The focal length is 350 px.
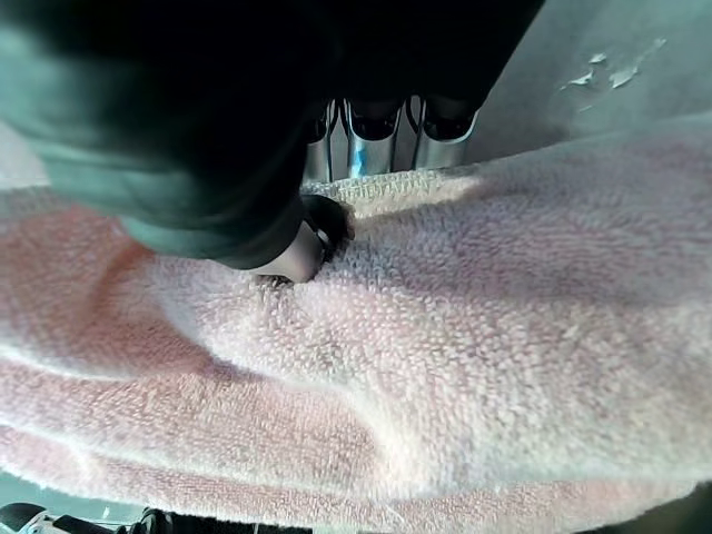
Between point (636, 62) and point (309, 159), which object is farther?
point (636, 62)

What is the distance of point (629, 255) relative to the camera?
9.7 cm

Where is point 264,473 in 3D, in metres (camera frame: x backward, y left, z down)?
(-0.097, 0.020, 0.052)

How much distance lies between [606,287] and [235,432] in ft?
0.357

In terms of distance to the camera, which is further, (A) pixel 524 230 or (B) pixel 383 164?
(B) pixel 383 164

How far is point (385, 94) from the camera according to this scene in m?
0.085

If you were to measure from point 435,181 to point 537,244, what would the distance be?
3.1cm

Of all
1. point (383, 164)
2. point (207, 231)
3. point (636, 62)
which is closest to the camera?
point (207, 231)

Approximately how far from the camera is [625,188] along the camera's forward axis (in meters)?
0.101

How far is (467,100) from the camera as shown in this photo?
9.1 cm

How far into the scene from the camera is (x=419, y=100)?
11.3 cm

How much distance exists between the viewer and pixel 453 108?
0.099 m

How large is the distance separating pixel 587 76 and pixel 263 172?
15.1 cm

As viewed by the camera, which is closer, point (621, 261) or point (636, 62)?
point (621, 261)

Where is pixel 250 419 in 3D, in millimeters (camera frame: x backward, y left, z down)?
(-97, 24, 37)

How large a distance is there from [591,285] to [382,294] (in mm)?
61

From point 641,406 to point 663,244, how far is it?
4.5 centimetres

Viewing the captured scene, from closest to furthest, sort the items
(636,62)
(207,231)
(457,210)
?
1. (207,231)
2. (457,210)
3. (636,62)

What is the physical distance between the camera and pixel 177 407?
10.0cm

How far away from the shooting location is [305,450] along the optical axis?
0.320 ft

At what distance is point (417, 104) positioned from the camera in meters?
0.126

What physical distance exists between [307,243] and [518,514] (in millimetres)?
119

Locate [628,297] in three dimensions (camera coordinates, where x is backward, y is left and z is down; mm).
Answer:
(-96, -79, 4)
